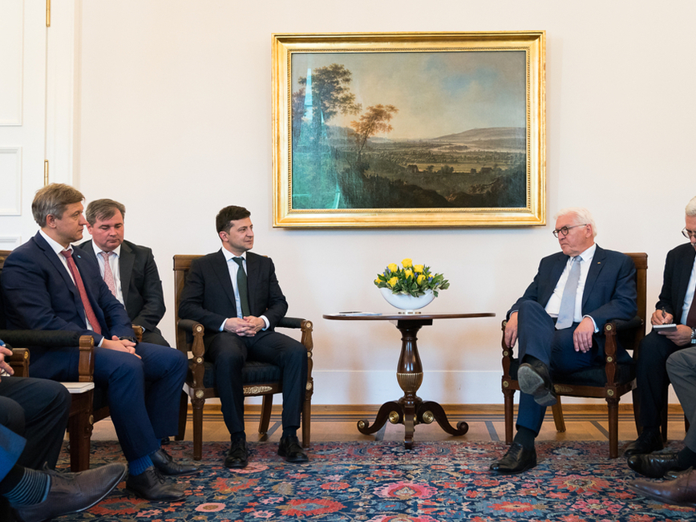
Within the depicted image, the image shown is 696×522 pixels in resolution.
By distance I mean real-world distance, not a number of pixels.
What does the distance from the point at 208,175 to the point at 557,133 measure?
2.62 meters

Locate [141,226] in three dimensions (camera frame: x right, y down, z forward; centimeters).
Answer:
(-156, -26, 495)

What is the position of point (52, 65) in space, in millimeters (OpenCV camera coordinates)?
(-2205, -1460, 4893)

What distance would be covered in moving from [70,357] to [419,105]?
312 centimetres

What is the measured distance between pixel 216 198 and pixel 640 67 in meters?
3.27

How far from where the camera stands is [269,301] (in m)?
3.99

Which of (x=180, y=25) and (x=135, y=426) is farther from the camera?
(x=180, y=25)

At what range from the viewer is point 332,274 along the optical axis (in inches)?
194

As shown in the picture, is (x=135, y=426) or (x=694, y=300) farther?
(x=694, y=300)

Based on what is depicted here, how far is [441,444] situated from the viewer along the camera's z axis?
146 inches

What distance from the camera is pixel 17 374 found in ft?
8.33

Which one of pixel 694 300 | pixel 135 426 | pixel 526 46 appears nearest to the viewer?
pixel 135 426

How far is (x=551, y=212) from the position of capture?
484 centimetres

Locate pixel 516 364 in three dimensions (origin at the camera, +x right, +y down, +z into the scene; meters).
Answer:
(0.92, 0.57, 3.58)

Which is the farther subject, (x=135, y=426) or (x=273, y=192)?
(x=273, y=192)

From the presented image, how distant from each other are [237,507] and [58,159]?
3312 millimetres

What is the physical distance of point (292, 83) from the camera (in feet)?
16.0

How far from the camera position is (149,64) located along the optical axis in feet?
16.2

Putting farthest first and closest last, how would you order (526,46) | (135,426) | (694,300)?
(526,46), (694,300), (135,426)

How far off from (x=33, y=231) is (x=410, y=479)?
3.40 metres

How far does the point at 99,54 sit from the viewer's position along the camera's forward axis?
4.95 meters

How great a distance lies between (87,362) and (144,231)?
7.77 feet

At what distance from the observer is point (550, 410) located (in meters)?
4.79
